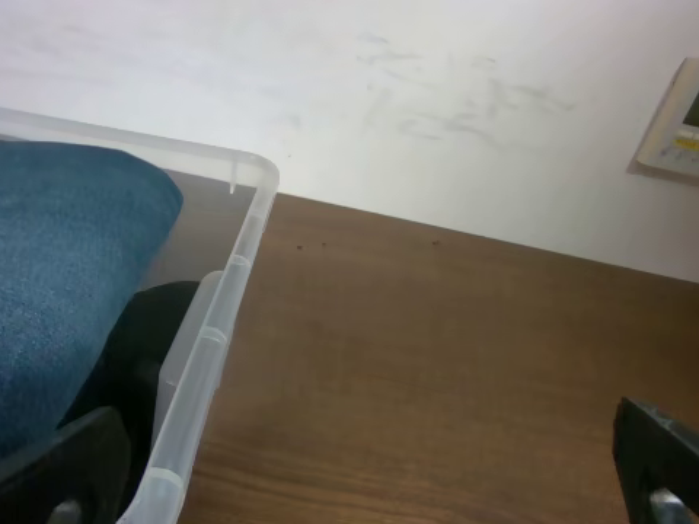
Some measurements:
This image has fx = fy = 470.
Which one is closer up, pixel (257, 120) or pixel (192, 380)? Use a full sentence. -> Weighing pixel (257, 120) against pixel (192, 380) for camera distance, the nearer is pixel (192, 380).
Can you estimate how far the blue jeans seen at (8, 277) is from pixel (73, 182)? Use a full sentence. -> distance from pixel (73, 182) to the blue jeans seen at (8, 277) is roughly 85 mm
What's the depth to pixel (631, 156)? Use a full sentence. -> The z-distance from the camera to pixel (631, 156) is 531 mm.
